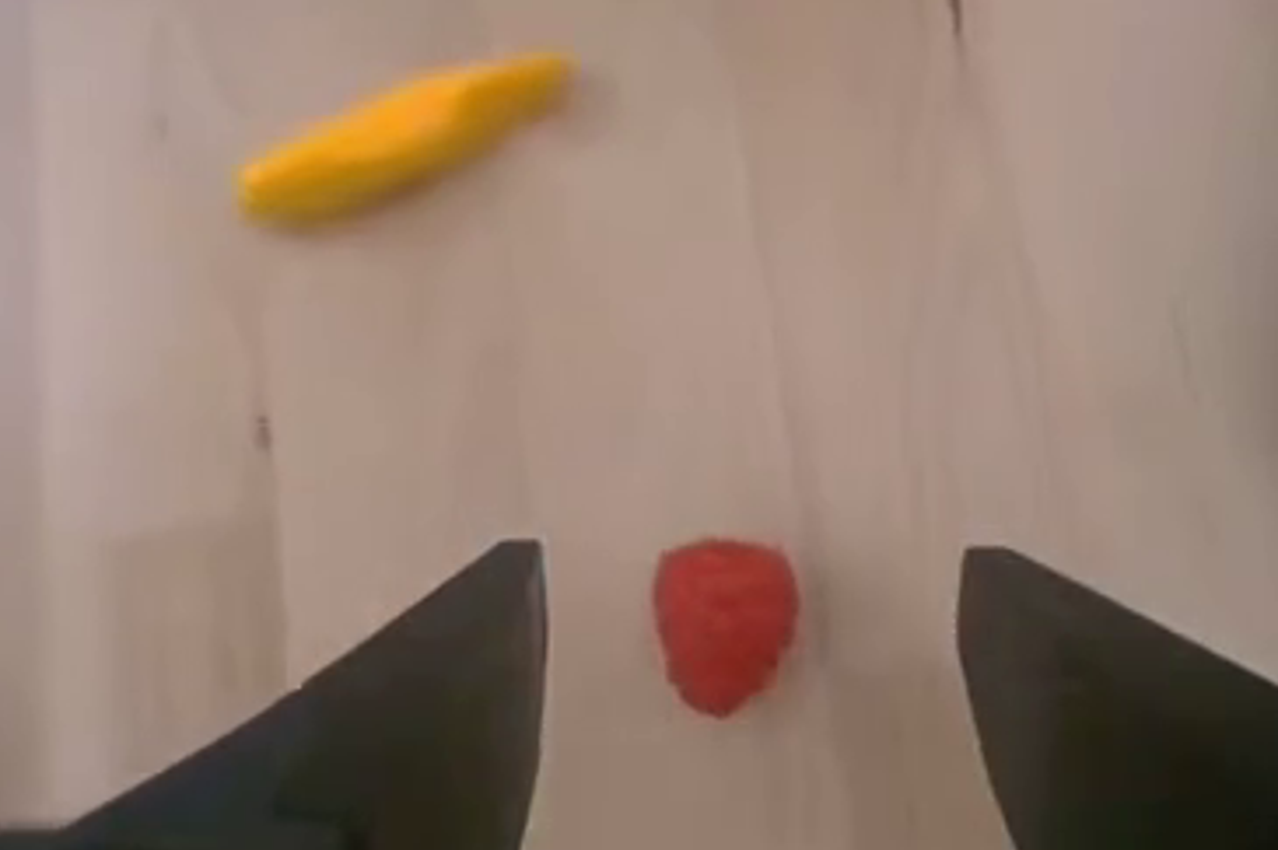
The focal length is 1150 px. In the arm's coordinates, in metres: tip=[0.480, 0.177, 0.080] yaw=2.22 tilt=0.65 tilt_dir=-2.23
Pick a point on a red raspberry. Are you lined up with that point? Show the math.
Red raspberry: at (730, 627)
Where the gripper would land, going straight down: (823, 662)
Error right in the picture ≈ -0.013 m
Error up in the picture ≈ 0.004 m
Picture right, in the arm's axes = (cos(yaw), sin(yaw)) = (cos(2.22), sin(2.22)) = (-0.605, 0.797)
Picture up, in the arm's axes = (-sin(yaw), cos(yaw)) = (-0.797, -0.605)
Move = error right * picture right + error up * picture up = -0.013 * (-0.605, 0.797) + 0.004 * (-0.797, -0.605) = (0.005, -0.013) m
Goal = tip + move = (0.480, 0.177) + (0.005, -0.013) = (0.485, 0.164) m
Length of the move = sqrt(0.005^2 + (-0.013)^2) = 0.014 m
Lined up (within 0.02 m)? 0.014 < 0.02, so yes
